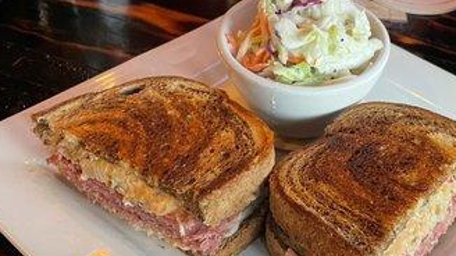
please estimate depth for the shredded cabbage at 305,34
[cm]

about 46.5 centimeters

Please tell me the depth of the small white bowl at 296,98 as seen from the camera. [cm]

about 46.6 centimeters

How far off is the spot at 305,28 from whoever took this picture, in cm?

about 46.8 centimeters

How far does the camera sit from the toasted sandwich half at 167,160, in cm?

about 44.1 centimeters

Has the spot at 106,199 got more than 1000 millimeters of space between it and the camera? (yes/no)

no

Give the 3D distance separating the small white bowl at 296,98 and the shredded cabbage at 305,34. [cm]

about 3.8 centimeters

